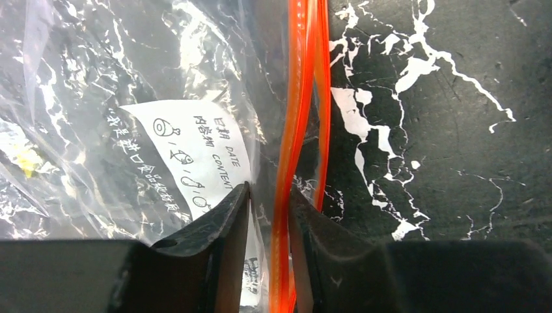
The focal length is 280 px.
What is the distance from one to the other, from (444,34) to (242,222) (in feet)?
0.400

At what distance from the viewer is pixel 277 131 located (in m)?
0.153

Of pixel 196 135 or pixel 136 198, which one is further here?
pixel 136 198

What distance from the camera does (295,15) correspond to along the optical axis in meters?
0.127

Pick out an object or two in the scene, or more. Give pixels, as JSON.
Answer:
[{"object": "clear floppy plastic bag", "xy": [97, 85]}]

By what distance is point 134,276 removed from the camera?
0.041 metres

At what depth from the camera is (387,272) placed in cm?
3.3

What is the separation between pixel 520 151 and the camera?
125 millimetres

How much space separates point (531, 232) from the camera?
13.7 cm

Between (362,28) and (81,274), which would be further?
(362,28)

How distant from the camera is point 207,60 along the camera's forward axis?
5.82 inches

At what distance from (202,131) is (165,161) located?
0.036 metres

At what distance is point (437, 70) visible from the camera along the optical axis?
0.400 ft

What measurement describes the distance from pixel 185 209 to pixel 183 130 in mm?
58

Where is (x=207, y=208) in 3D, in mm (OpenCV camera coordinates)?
(-43, 33, 189)

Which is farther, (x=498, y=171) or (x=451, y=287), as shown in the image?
(x=498, y=171)

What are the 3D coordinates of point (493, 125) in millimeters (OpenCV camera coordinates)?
(100, -15, 124)

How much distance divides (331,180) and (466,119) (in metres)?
0.069
